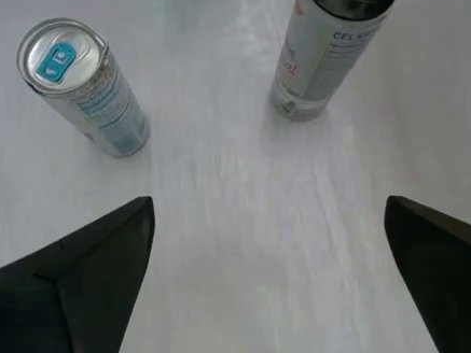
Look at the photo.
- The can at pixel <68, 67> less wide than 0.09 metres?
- yes
